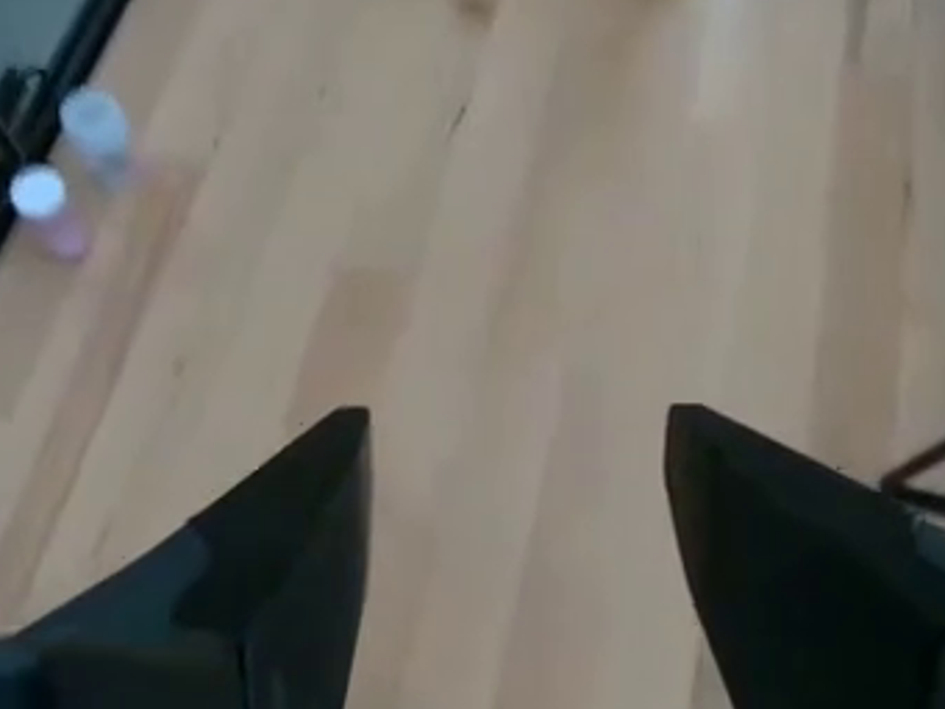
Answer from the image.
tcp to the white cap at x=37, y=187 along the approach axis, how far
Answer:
The gripper's remaining advance to be level with the white cap at x=37, y=187 is 36.0 cm.
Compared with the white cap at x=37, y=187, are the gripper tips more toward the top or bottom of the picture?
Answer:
The gripper tips are nearer the bottom of the picture than the white cap at x=37, y=187.
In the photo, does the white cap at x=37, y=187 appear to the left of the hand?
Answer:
Yes.
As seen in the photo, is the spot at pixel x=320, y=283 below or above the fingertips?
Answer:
The spot at pixel x=320, y=283 appears above the fingertips in the photo.
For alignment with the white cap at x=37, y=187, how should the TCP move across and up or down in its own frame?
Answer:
The sideways and vertical offset from the gripper's axis to the white cap at x=37, y=187 is 21.5 cm to the left and 5.4 cm down.
